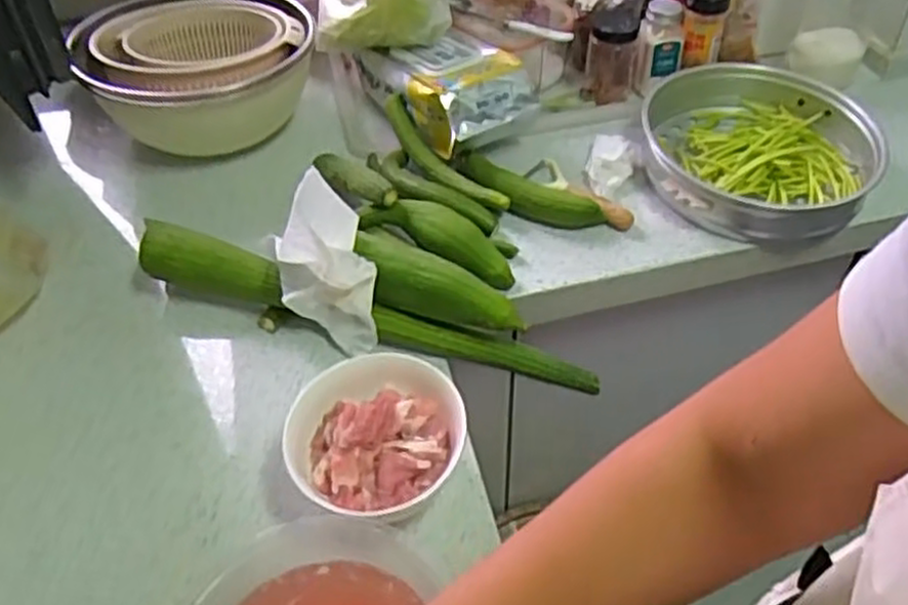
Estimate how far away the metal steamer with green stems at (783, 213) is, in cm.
87.2
